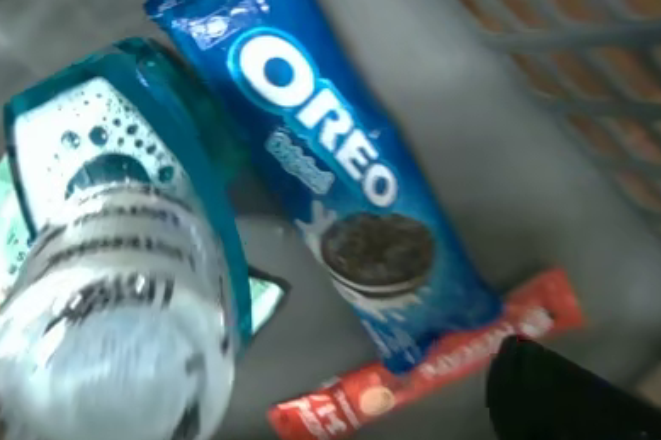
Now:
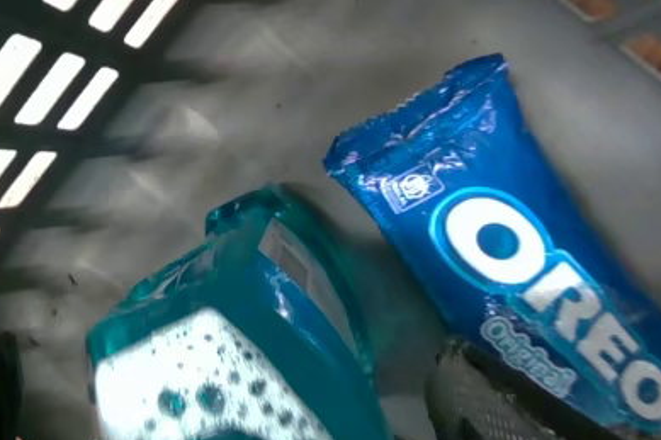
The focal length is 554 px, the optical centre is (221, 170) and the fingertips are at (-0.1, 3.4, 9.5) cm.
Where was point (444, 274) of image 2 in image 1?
[238, 100]
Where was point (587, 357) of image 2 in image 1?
[341, 163]
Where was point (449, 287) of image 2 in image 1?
[242, 111]
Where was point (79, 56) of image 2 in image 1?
out of view
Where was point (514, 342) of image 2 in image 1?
[289, 153]
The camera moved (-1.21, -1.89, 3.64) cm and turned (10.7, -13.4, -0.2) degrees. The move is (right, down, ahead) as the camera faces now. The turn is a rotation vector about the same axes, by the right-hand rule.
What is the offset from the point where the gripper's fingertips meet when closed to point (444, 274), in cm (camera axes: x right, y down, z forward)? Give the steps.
In image 1: (238, 100)
Lens distortion: small
With the camera's turn undone = (238, 100) rotated by (-10.7, 13.4, 0.2) degrees = (371, 204)
Shift in x = 371 − 444 = -73 px
Pixels from centre = 371 − 221 = 150 px
Depth = (focal length × move right − pixels from centre × move ahead) ÷ shift = (554 × (-1.21) − 150 × 3.64) ÷ (-73) = (-670.34 − 546) ÷ (-73) = -1216.34 ÷ (-73) = 16.7 cm
Right of the camera = (x − centre x) × depth ÷ focal length = (444 − 221) × 16.7 ÷ 554 = 6.7 cm
Down from the camera = (y − centre y) × depth ÷ focal length = (274 − 170) × 16.7 ÷ 554 = 3.1 cm
From the fingertips = (right, down, depth) − fingertips = (6.7, 3.1, 16.7) − (-0.1, 3.4, 9.5) = (6.8, -0.3, 7.2) cm
Would closing now pinch that exact spot? no
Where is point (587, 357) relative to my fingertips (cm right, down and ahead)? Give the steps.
In image 1: (341, 163)
Lens distortion: small
With the camera's turn undone = (341, 163) rotated by (-10.7, 13.4, 0.2) degrees = (490, 273)
Shift in x = 490 − 587 = -97 px
Pixels from centre = 490 − 221 = 269 px
Depth = (focal length × move right − pixels from centre × move ahead) ÷ shift = (554 × (-1.21) − 269 × 3.64) ÷ (-97) = (-670.34 − 979.16) ÷ (-97) = -1649.5 ÷ (-97) = 17.0 cm
Right of the camera ≈ 11.4 cm
Down from the camera ≈ 5.8 cm
From the fingertips = (right, down, depth) − fingertips = (11.4, 5.8, 17.0) − (-0.1, 3.4, 9.5) = (11.5, 2.4, 7.5) cm
Would closing now pinch that exact spot? no
